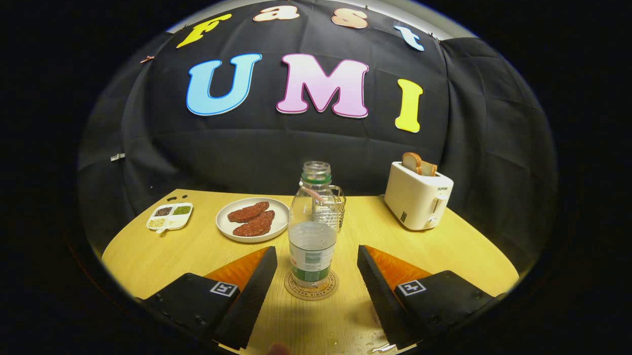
The distance between the lens and the round cork coaster at (x=311, y=293) is 19 centimetres.
The distance between the lens and the white toaster at (x=417, y=195) is 35 centimetres.
The distance between the lens and the white plate at (x=226, y=225) is 36 centimetres.
The distance between the lens and the point at (x=266, y=201) is 50 centimetres.
The distance between the lens and the point at (x=281, y=261) is 27 centimetres.
The distance between the lens and the point at (x=242, y=290) is 7 centimetres.
